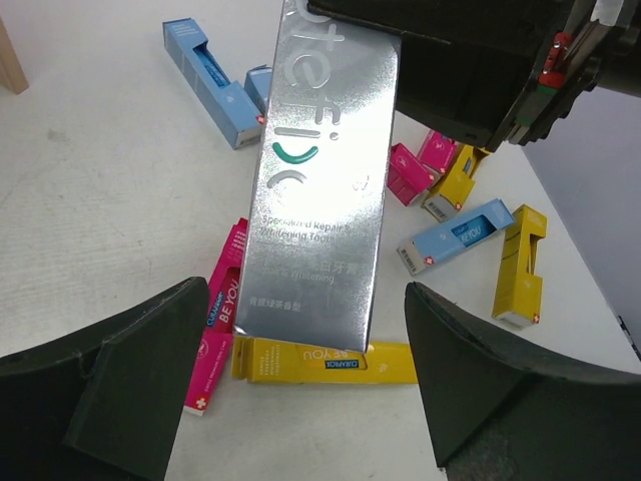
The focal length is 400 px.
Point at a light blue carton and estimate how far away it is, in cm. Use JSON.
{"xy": [223, 97], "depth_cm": 41.9}
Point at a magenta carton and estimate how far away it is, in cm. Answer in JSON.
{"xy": [437, 152], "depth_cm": 49.5}
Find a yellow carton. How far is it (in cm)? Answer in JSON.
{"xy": [519, 288], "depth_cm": 44.9}
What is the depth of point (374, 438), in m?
0.363
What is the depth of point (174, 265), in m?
0.365
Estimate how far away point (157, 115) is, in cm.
42.2
